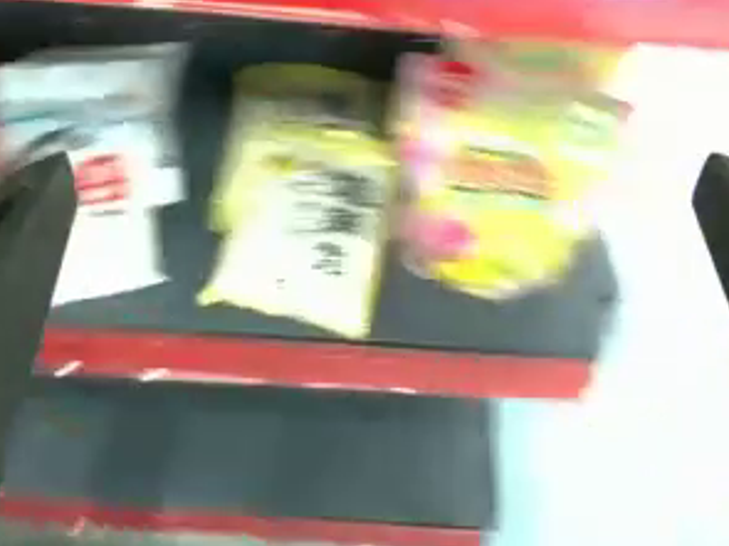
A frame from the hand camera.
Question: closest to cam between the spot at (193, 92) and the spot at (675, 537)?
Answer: spot at (193, 92)

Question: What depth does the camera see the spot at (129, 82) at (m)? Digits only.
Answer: 0.714

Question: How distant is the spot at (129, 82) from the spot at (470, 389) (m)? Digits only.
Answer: 0.406

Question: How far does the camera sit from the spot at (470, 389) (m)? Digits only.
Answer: 0.720

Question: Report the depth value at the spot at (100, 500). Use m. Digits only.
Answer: 1.001

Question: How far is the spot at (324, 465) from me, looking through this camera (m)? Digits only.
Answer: 1.053

